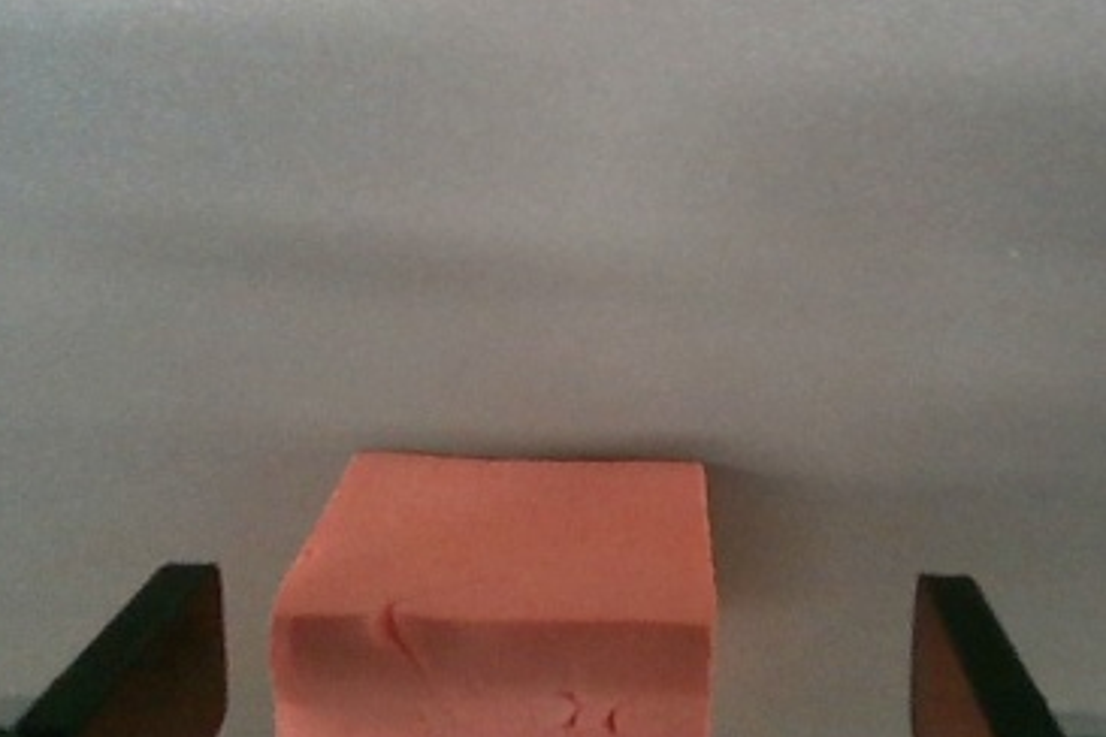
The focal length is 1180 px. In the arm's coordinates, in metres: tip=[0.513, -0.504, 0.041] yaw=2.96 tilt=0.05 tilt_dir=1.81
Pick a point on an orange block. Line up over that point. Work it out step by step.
Orange block: pixel (491, 623)
Where the gripper would land: (570, 639)
Offset right in the image ≈ -0.010 m
Offset up in the image ≈ 0.008 m
Image right, in the arm's axes = (cos(yaw), sin(yaw)) = (cos(2.96), sin(2.96)) = (-0.984, 0.181)
Image up, in the arm's axes = (-sin(yaw), cos(yaw)) = (-0.181, -0.984)
Move = offset right × image right + offset up × image up = -0.010 × (-0.984, 0.181) + 0.008 × (-0.181, -0.984) = (0.008, -0.010) m
Goal = tip + move = (0.513, -0.504) + (0.008, -0.010) = (0.521, -0.514) m
Distance to move = √(0.008² + (-0.010)²) = 0.013 m
Lined up before moving (within 0.02 m)? 0.013 < 0.02, so yes
